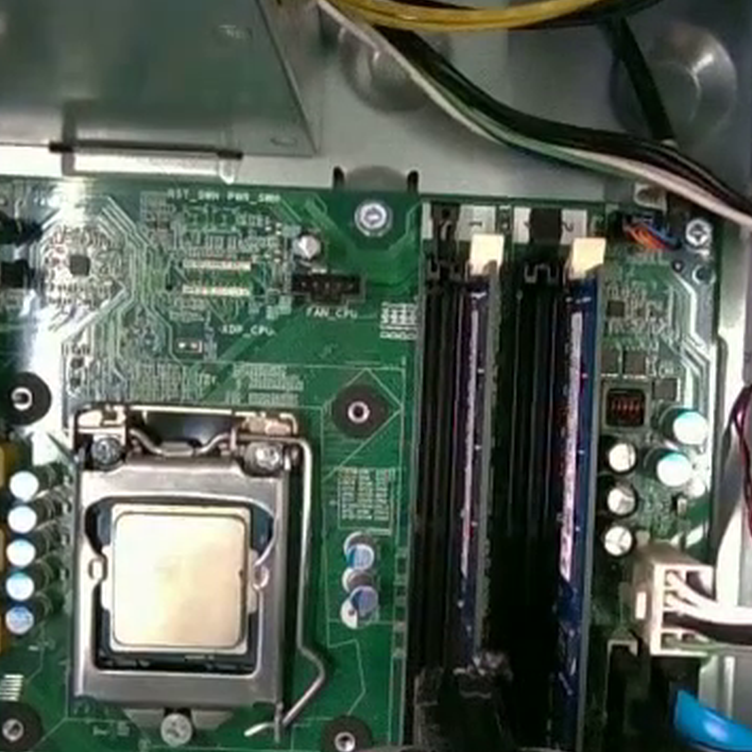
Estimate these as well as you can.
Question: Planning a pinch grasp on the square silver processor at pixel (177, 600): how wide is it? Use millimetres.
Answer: 30 mm.

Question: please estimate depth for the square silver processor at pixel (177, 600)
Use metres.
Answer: 0.184 m.

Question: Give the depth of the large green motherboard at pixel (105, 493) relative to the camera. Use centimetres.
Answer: 18.3 cm.

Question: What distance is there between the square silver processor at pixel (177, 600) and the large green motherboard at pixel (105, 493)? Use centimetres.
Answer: 2.8 cm.

